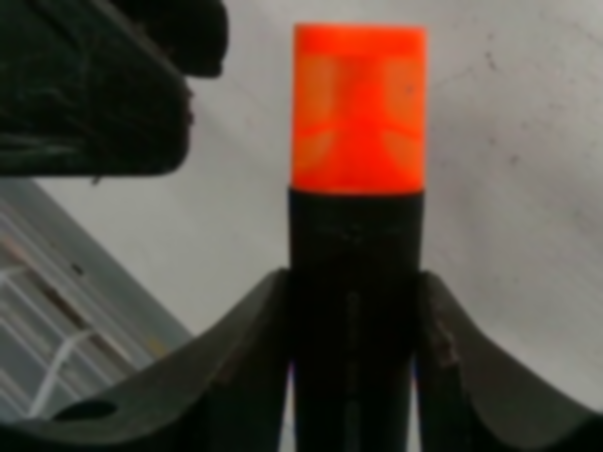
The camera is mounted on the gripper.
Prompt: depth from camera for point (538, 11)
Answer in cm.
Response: ~20.6 cm

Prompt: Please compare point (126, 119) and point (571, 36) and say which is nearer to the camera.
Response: point (126, 119)

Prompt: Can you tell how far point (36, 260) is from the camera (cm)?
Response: ~33.0 cm

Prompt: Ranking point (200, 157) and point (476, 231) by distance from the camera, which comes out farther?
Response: point (200, 157)

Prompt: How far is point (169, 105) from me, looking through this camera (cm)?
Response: ~8.6 cm

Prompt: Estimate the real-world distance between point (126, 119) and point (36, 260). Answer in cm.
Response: ~26.6 cm

